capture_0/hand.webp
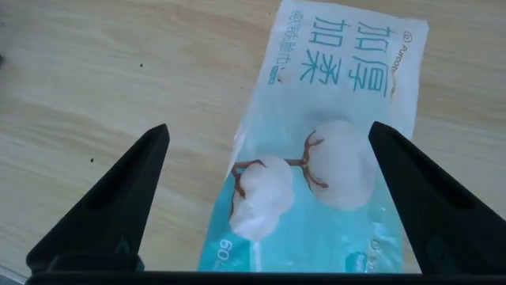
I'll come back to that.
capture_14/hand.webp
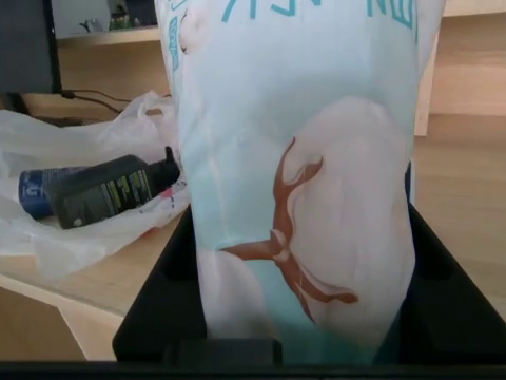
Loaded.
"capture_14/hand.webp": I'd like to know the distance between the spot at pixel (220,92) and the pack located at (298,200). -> Just about 28 mm.
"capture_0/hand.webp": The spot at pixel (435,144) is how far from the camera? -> Around 206 mm.
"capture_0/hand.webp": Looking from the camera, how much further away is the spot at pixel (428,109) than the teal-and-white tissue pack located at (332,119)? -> 65 mm more distance.
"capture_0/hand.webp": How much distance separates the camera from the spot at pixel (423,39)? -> Depth: 171 mm.
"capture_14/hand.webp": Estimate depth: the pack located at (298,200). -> I'd estimate 69 mm.
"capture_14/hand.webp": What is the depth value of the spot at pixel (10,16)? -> The spot at pixel (10,16) sits about 606 mm away.
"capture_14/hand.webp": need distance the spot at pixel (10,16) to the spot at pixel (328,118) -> ~741 mm
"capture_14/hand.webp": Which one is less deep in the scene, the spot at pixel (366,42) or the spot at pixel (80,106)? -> The spot at pixel (366,42) is closest.
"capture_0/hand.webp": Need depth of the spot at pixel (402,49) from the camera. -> Close to 165 mm.
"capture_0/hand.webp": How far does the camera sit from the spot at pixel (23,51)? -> The camera is 291 mm from the spot at pixel (23,51).
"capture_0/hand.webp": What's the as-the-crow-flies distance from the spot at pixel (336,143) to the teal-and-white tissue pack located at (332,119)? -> Just about 15 mm.
